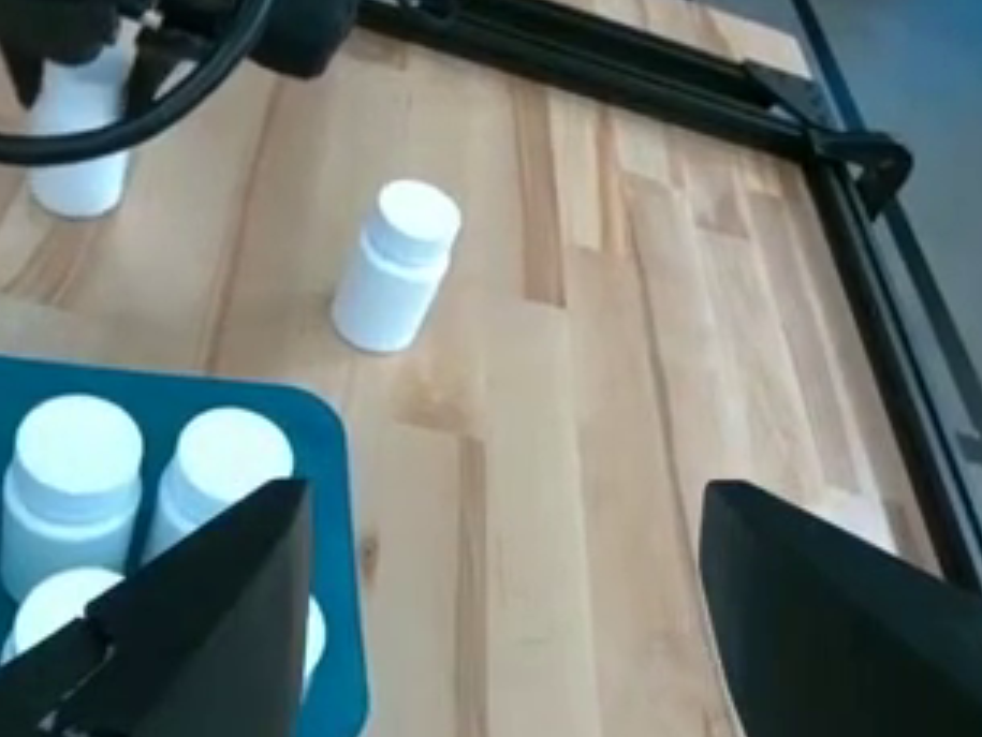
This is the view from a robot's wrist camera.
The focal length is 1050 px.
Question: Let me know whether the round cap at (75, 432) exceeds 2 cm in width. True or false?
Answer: True

